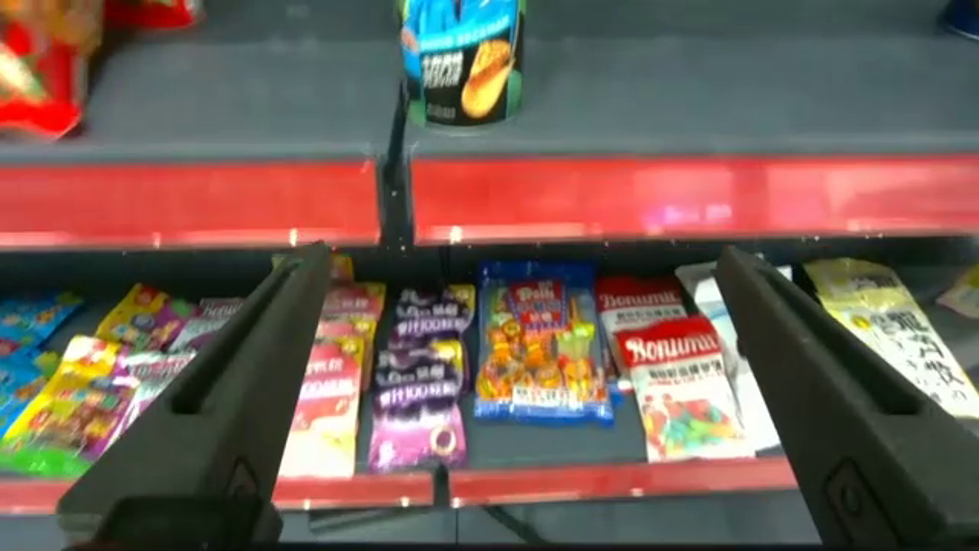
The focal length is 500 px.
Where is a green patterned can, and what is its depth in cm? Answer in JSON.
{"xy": [464, 61], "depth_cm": 23.6}
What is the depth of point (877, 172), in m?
0.26
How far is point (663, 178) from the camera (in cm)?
25.3
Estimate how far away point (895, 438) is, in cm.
7.5
